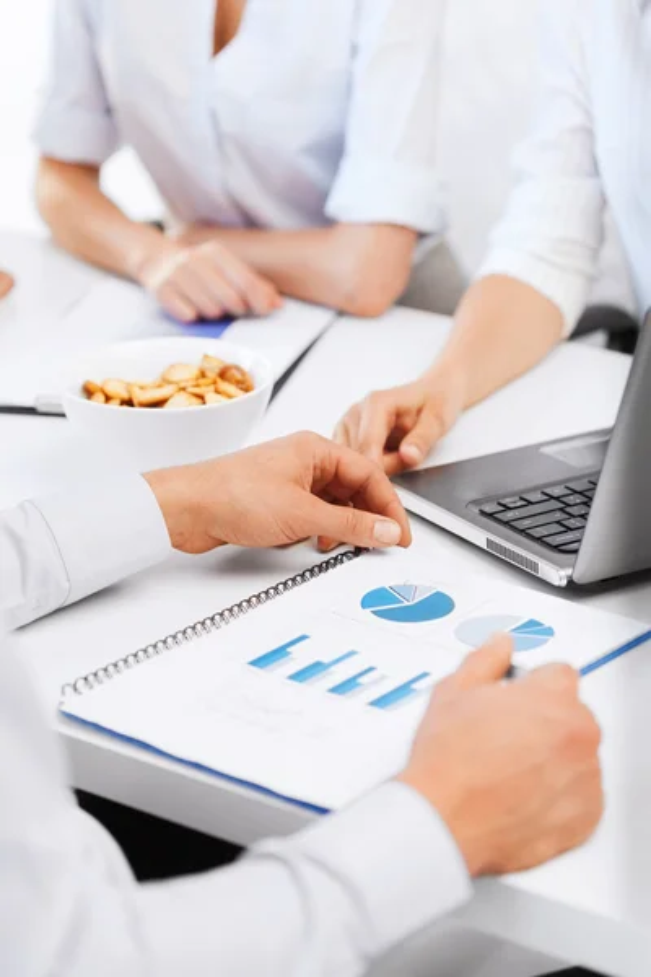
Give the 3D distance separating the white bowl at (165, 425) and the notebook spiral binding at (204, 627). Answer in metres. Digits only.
0.25
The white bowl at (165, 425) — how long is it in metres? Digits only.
0.14
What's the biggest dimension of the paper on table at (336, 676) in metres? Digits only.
0.33
